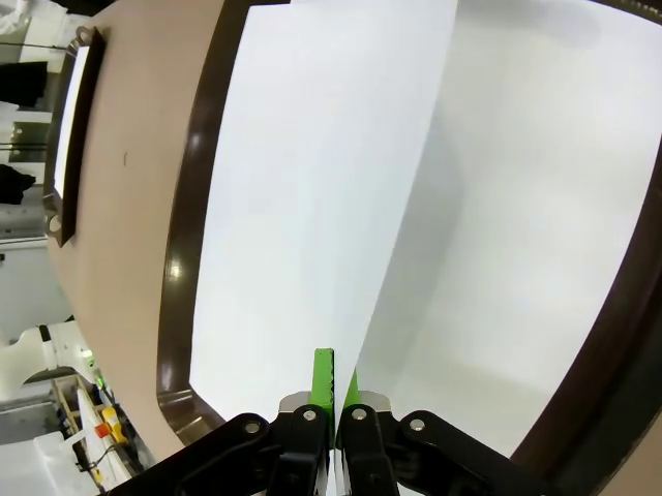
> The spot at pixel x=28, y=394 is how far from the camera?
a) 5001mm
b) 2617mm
b)
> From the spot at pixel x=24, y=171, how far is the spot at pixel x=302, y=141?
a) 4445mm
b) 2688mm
a)
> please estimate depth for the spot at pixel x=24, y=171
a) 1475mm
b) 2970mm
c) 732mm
b)
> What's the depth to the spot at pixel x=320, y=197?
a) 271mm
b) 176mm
b)
